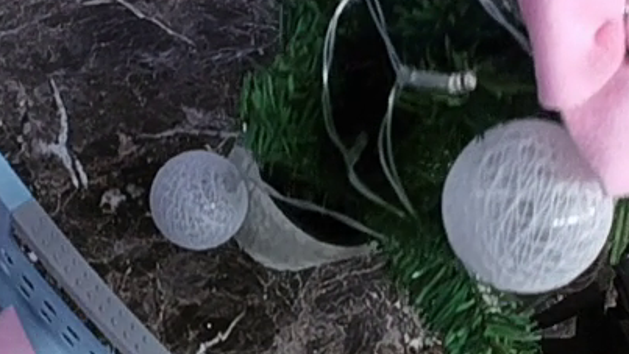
For a person standing where the camera is and facing the same way, which hand, left or right, is farther from the silver ball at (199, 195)?
[1] left [2] right
2
If the image were mistakenly rotated a full 360 degrees, which side of centre would the silver ball land on, left or right?
[1] right [2] left
2
